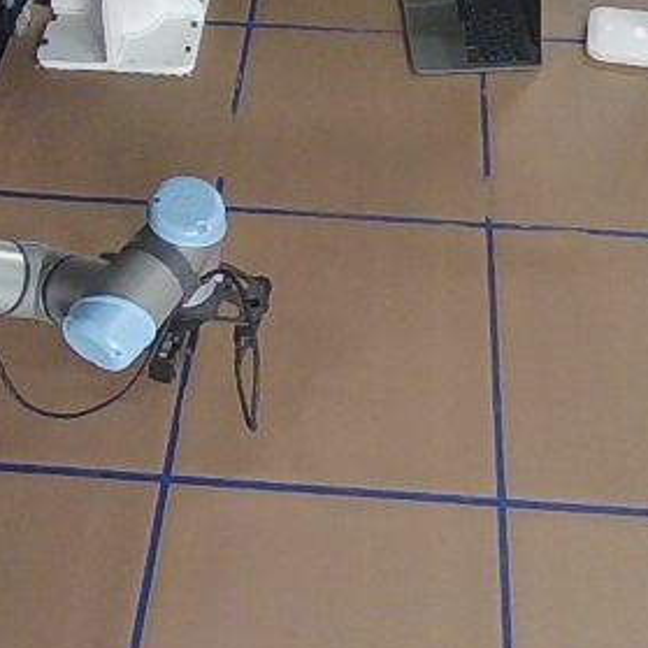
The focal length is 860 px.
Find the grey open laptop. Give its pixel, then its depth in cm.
(484, 10), 149.5 cm
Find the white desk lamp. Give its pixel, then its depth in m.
(623, 38), 1.434 m
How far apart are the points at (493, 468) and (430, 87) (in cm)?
64.1
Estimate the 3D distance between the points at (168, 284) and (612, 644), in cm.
61.0
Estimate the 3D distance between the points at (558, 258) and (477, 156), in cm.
21.1
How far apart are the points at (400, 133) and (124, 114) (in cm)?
43.6
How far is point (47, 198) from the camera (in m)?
1.263
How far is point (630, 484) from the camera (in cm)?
101.9
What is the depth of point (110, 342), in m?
0.774
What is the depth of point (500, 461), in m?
1.031
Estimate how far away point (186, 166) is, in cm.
130.4
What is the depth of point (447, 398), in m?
1.083
